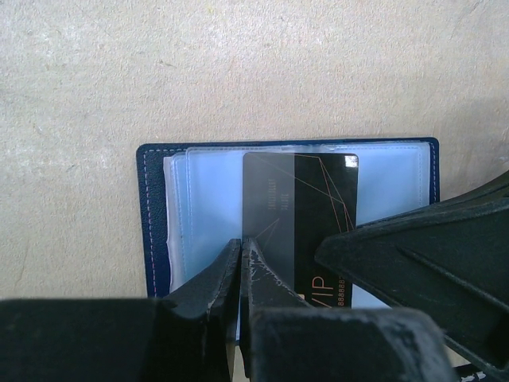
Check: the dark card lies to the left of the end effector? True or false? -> false
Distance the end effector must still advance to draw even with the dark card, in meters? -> 0.020
